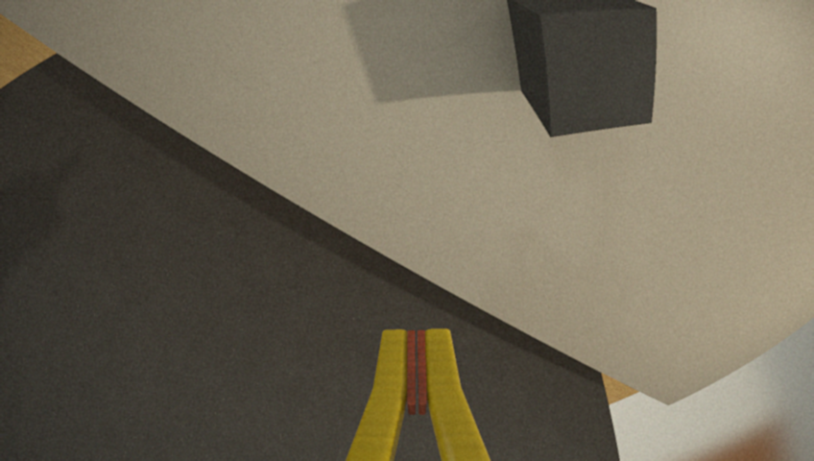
* **the box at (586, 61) depth value (cm):** 16.5
* **depth of the point at (609, 135) (cm):** 27.9
* **fingertip distance (the point at (291, 197)) (cm):** 26.6
